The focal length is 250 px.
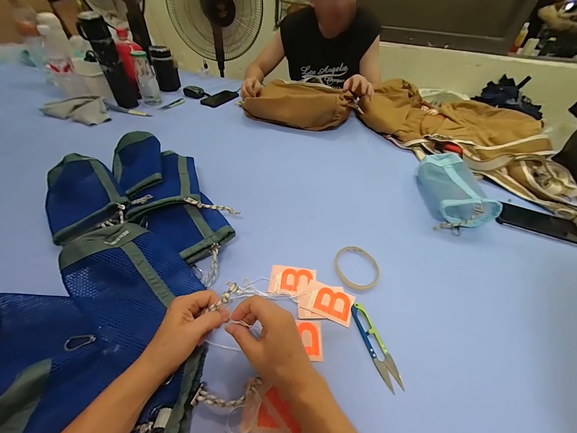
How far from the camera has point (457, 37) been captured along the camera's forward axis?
5.323ft

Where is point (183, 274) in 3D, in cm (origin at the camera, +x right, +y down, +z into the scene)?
(-17.2, 9.5, 40.2)

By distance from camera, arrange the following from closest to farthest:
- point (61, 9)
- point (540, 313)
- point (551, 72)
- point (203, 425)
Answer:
point (203, 425) < point (540, 313) < point (61, 9) < point (551, 72)

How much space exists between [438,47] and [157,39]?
190.9cm

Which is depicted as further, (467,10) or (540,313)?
(467,10)

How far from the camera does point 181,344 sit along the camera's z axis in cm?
27.5

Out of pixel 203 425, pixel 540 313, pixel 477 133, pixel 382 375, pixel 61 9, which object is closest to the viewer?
pixel 203 425

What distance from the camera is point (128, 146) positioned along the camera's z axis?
0.592m

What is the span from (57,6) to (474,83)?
8.495 ft

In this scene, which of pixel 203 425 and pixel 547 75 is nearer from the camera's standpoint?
pixel 203 425

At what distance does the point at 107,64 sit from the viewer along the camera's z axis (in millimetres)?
762

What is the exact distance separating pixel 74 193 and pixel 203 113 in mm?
509

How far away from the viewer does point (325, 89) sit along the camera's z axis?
106.2 cm

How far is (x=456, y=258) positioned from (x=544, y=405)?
237mm

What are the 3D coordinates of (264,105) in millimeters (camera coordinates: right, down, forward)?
(-80, -371, 825)

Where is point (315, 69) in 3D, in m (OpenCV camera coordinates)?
(0.128, -0.692, 1.159)

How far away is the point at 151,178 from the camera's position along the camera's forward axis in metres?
0.507

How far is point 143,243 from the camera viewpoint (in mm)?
382

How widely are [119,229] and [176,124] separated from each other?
56.4 centimetres

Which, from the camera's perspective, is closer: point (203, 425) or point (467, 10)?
point (203, 425)

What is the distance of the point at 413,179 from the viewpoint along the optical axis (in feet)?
2.097

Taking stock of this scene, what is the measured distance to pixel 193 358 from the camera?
31.5cm

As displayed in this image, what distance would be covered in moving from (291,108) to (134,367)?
0.771m
